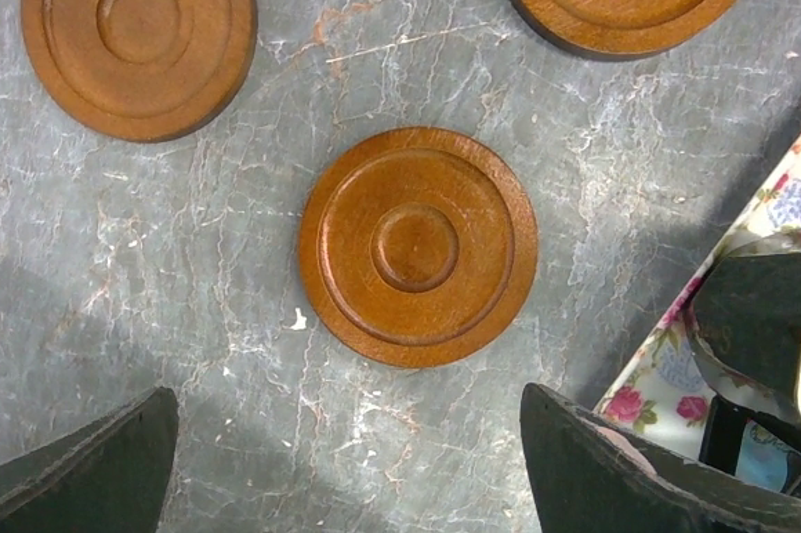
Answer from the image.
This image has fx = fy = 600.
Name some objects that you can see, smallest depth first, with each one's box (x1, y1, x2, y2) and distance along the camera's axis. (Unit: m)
1. black plastic part: [699, 395, 749, 475]; 0.233 m
2. round wooden coaster: [298, 127, 537, 367]; 0.277 m

